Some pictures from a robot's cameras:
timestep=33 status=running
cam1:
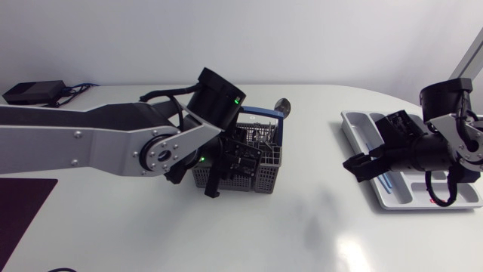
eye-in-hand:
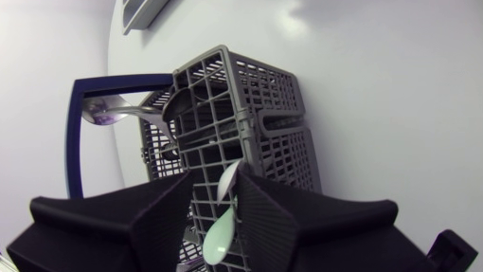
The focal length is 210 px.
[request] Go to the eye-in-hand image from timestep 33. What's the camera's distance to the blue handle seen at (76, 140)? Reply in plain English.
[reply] About 10.8 centimeters.
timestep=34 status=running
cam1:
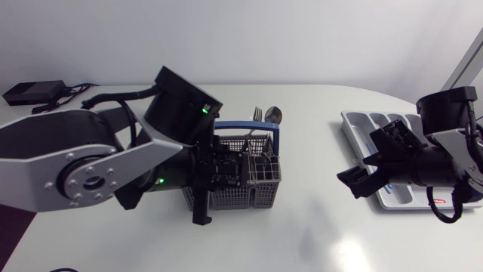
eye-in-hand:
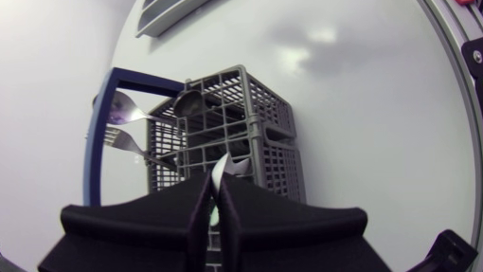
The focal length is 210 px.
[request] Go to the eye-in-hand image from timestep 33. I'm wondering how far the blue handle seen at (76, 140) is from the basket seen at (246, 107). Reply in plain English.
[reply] Looks like 11.5 centimeters.
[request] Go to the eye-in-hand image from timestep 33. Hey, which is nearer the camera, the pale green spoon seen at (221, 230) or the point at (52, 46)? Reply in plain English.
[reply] Looks like the pale green spoon seen at (221, 230).
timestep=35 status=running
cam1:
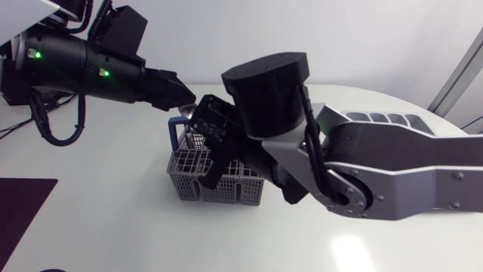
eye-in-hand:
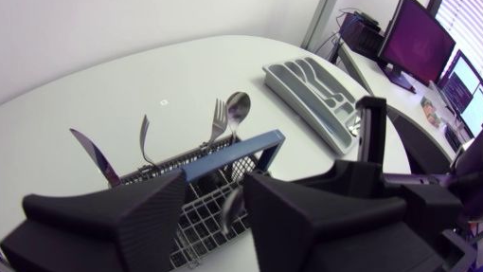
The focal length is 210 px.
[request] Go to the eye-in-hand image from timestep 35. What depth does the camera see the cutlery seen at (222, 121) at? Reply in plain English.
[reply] Maybe 32.0 centimeters.
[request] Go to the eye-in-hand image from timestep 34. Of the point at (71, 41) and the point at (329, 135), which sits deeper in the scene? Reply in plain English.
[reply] The point at (71, 41) sits farther back.
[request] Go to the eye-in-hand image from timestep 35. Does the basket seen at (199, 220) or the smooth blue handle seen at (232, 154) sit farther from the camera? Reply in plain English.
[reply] I think the basket.
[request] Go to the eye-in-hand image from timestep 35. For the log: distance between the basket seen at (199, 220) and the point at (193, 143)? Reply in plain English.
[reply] Straight line: 23.7 centimeters.
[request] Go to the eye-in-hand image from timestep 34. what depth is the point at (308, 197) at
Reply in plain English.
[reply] The point at (308, 197) sits about 24.8 centimeters away.
